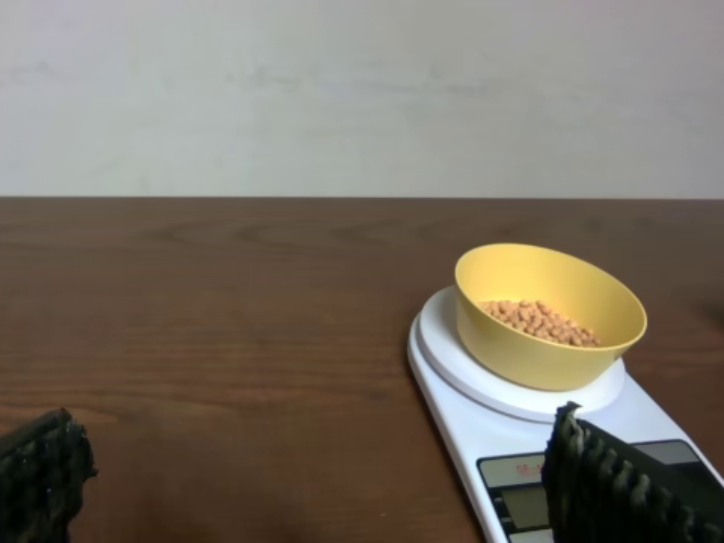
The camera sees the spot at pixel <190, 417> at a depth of 30 centimeters.
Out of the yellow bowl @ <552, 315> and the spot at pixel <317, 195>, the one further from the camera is the spot at pixel <317, 195>.
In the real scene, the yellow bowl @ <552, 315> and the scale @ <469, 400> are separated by 10 centimeters, point to point.
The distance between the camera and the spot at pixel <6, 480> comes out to 7 centimeters.
